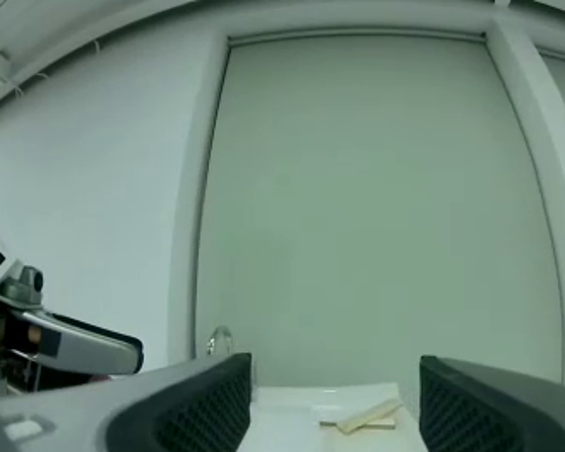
Which is at less depth: point (454, 41) or point (529, 160)?
Point (529, 160).
Point (122, 29): more than 1 m from the lens or not? Reply YES or NO.
YES.
What's the depth of point (348, 293) in this frame?
0.882 m.
